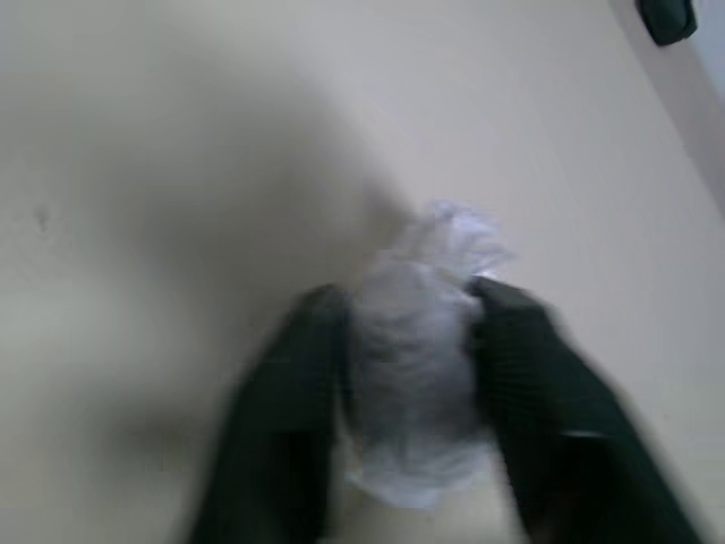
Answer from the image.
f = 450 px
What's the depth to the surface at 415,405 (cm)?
7.8 cm
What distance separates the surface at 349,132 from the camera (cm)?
13.8 cm
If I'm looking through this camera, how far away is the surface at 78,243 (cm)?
8.8 cm
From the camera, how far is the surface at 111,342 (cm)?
8.5 cm
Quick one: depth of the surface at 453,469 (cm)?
8.1 cm
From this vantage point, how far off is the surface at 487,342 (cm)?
7.2 cm
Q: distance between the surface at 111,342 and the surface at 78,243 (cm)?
2.1 cm
